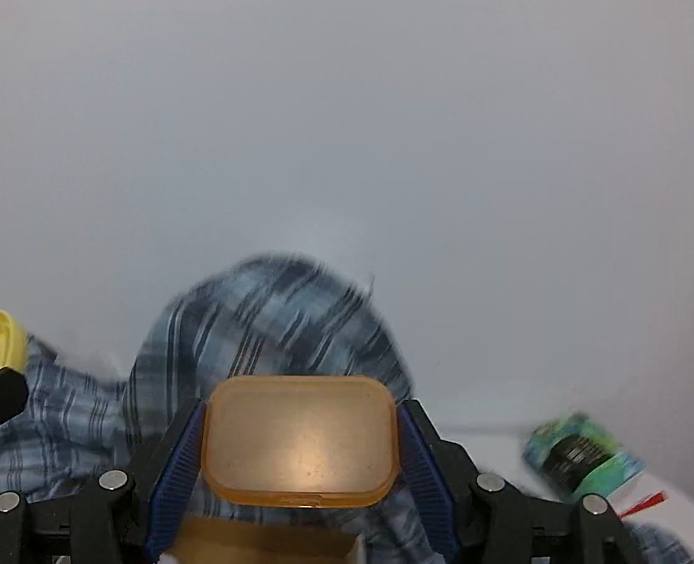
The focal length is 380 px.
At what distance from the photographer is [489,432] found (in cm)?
46.6

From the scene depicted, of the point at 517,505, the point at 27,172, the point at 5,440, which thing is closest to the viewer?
the point at 517,505

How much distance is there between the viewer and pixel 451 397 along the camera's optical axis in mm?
454

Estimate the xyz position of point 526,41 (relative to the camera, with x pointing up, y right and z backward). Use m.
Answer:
(0.260, 0.203, -0.323)

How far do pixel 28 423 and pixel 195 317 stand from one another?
261mm

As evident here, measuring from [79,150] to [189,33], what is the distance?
19.4 centimetres

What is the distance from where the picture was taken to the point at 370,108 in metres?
0.356

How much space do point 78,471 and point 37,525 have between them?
351mm

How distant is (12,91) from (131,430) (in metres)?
0.488

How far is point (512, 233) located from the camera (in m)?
0.391

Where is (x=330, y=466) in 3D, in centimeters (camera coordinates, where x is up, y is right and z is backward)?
(-5.2, -0.4, -10.1)

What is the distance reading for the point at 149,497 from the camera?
64mm

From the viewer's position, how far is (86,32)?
0.314 meters

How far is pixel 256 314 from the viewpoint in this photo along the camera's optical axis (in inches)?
10.95

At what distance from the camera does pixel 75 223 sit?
1.277 ft

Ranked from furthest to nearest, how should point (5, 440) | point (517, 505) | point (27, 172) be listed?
1. point (27, 172)
2. point (5, 440)
3. point (517, 505)

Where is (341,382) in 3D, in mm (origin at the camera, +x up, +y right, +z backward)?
(-31, -1, -115)

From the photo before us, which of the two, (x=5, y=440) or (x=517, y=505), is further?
(x=5, y=440)

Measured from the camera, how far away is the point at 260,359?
27.9 centimetres

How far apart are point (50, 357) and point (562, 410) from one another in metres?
0.719

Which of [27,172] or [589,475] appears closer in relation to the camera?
[589,475]

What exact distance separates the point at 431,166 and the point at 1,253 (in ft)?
1.965
